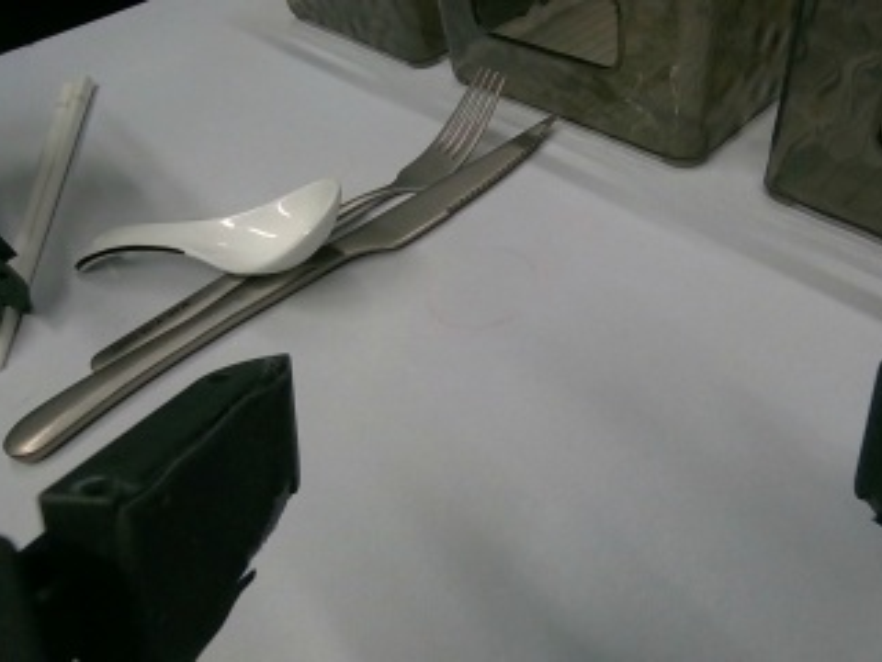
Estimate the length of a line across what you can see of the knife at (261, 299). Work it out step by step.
Real size ≈ 22.5 cm
Opposite edges: (6, 450), (548, 131)
Size in the image = sqrt((548 - 6)^2 + (450 - 131)^2) = 629 px
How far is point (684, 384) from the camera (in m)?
0.17
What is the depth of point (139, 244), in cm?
23.4
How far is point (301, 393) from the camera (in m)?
0.19
